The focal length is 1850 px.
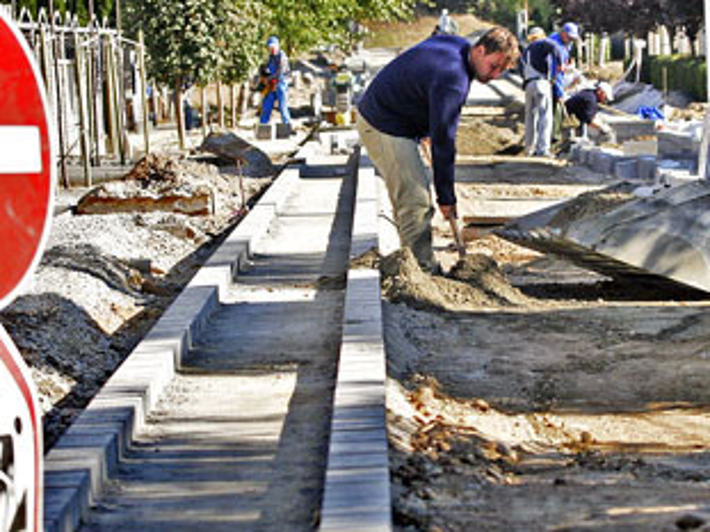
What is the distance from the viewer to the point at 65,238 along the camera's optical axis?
14912 millimetres

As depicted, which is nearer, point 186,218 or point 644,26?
point 186,218

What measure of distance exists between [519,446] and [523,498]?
3.92 ft

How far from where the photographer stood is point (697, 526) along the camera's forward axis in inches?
223

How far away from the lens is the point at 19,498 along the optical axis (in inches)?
193

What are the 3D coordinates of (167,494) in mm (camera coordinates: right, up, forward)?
(-696, -850, 6980)

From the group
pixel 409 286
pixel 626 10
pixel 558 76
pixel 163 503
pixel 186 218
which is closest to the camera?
pixel 163 503

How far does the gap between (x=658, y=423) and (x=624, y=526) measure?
8.33ft

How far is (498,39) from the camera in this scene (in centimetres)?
1163

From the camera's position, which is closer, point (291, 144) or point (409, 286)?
point (409, 286)

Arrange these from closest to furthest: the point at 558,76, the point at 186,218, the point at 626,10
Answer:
the point at 186,218 < the point at 558,76 < the point at 626,10

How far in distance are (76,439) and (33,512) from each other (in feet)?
7.67

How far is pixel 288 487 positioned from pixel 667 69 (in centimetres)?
4151

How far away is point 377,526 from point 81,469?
1.55 m

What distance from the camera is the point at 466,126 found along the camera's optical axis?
3166 cm

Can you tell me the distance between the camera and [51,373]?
30.8 feet

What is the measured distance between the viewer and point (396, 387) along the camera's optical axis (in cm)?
860

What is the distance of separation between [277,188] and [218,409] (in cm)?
1309

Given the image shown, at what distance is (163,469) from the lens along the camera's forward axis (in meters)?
7.43

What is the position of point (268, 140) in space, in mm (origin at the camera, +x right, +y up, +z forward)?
(-1608, 2332, 34462)

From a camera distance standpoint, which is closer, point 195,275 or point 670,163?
point 195,275

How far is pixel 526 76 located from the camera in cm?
2609

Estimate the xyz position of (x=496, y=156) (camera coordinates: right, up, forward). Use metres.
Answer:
(2.18, 1.69, 28.48)
